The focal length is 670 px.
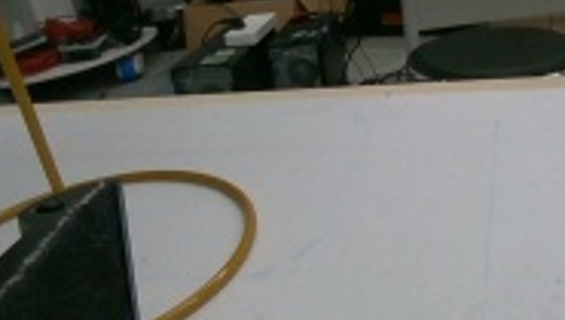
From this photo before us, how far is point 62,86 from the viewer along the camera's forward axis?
116.86 inches

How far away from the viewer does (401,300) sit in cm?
23.9

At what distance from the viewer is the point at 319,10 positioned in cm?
268.2

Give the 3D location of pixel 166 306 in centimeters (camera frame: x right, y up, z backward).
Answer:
(-4.4, -5.7, -26.3)

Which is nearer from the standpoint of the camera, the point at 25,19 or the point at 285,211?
the point at 285,211

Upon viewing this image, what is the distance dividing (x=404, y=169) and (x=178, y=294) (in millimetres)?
130

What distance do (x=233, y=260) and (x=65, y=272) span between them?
0.20 meters

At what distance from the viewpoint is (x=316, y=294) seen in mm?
252

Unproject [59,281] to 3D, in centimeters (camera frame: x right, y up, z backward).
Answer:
(-2.6, -1.4, -8.0)

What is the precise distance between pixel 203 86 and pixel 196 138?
1.29 m

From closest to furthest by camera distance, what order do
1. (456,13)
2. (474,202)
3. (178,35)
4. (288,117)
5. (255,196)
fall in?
(474,202), (255,196), (288,117), (456,13), (178,35)

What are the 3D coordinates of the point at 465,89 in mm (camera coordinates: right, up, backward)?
(116, 44, -411)

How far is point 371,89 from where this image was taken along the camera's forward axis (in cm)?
44.4

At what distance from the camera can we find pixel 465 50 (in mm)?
1230

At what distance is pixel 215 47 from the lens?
179.8 cm

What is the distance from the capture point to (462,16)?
5.951ft

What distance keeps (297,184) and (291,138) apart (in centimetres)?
5.9

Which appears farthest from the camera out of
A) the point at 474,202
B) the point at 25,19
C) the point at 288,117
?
the point at 25,19

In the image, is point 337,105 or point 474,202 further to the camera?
point 337,105

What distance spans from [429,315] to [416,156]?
0.13 meters

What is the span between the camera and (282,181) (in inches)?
13.57

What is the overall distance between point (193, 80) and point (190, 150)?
1.32 m

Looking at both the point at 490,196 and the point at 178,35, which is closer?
the point at 490,196
